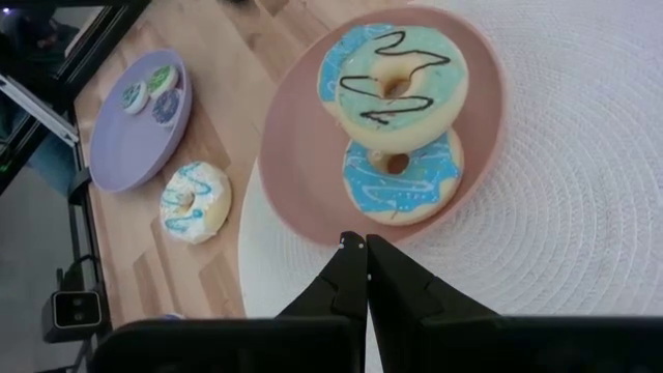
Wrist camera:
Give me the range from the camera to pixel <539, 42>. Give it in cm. 22.7 cm.
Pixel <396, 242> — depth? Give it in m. That's 0.213 m.
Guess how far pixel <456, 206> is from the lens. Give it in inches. Around 7.9 in.
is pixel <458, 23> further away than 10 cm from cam yes
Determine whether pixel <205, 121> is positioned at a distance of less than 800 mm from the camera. yes
